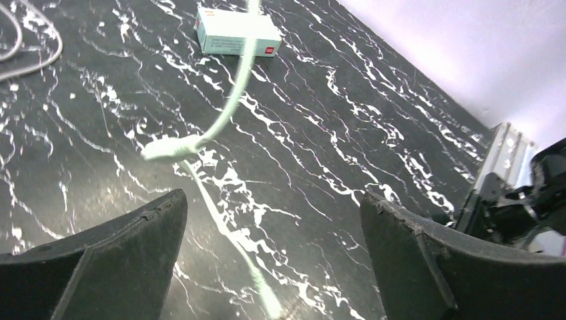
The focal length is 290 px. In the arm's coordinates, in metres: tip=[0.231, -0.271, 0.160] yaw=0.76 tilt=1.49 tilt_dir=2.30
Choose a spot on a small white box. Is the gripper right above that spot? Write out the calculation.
Small white box: at (225, 27)
Spot straight below the gripper: (218, 268)
Gap right in the image ≈ -0.035 m (as if seen from straight overhead; perspective puts the point's pixel right of the landing spot)
Gap up in the image ≈ 0.310 m
Image right, in the arm's axes = (cos(yaw), sin(yaw)) = (cos(0.76), sin(0.76)) = (0.725, 0.689)
Image up, in the arm's axes = (-sin(yaw), cos(yaw)) = (-0.689, 0.725)
Move = gap right * image right + gap up * image up = -0.035 * (0.725, 0.689) + 0.310 * (-0.689, 0.725) = (-0.239, 0.201) m
New position = tip + move = (0.231, -0.271) + (-0.239, 0.201) = (-0.008, -0.070) m
Length of the move = sqrt((-0.239)^2 + 0.201^2) = 0.312 m
Lined up (within 0.02 m)? 0.312 >= 0.02, so no
